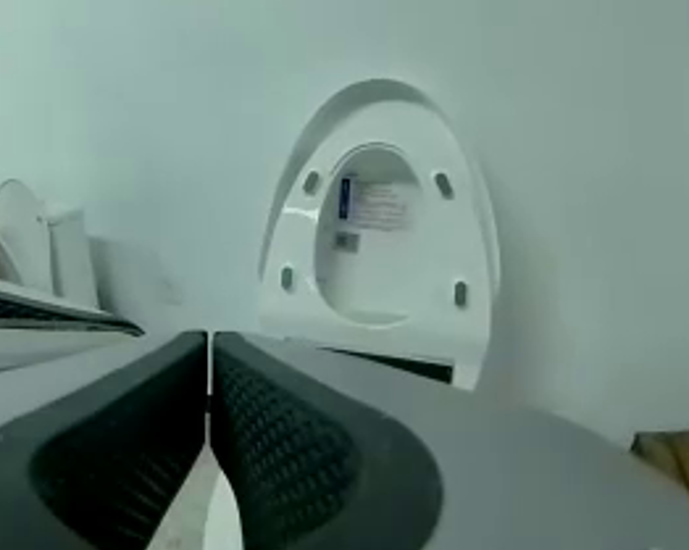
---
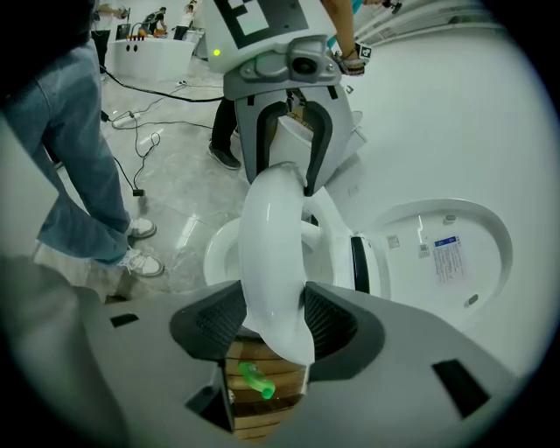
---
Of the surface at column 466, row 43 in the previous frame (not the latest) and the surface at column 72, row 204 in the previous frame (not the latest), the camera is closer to the surface at column 466, row 43 in the previous frame (not the latest).
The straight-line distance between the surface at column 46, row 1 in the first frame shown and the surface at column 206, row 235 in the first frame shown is 1017 millimetres.
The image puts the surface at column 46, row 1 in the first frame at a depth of 867 millimetres.
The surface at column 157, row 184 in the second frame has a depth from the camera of 633 millimetres.
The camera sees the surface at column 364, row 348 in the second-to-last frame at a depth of 813 millimetres.
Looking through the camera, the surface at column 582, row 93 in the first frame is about 700 millimetres away.
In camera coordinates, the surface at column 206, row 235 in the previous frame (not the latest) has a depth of 1042 millimetres.
